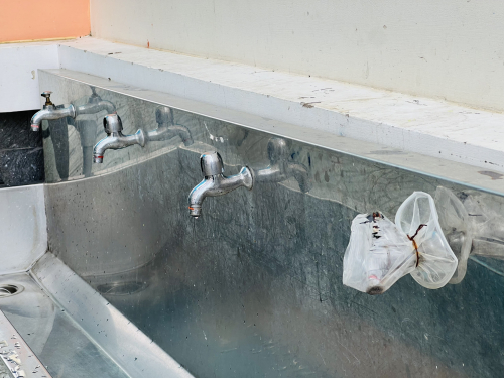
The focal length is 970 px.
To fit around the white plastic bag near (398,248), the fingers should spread 0.15 m.
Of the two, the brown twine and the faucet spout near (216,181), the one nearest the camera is the brown twine.
